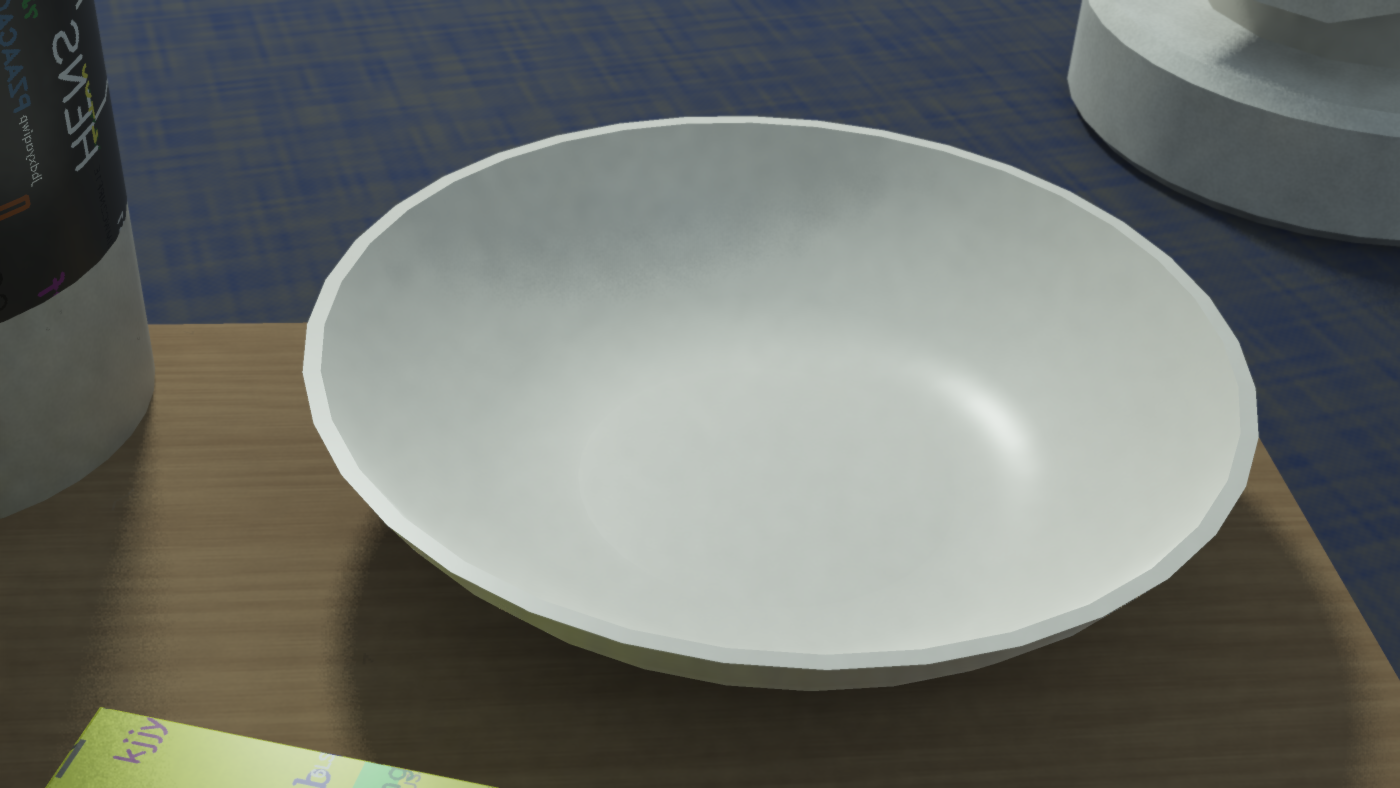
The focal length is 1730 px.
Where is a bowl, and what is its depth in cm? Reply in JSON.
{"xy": [780, 399], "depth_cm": 35.1}
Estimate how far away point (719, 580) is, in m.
0.307
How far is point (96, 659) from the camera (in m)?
0.289
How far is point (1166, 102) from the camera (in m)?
0.427
